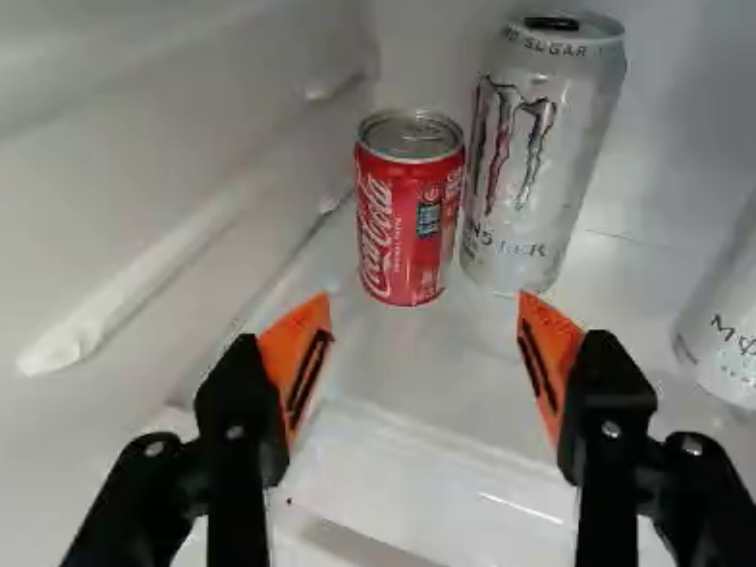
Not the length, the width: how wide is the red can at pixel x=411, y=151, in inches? Something like 2.0 inches.
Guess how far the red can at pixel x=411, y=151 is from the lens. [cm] 21.3 centimetres.
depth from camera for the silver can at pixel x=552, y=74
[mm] The silver can at pixel x=552, y=74 sits about 195 millimetres away.
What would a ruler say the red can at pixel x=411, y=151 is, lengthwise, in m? It measures roughly 0.107 metres.
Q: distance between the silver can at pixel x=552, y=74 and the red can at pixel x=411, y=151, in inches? Approximately 2.7 inches.
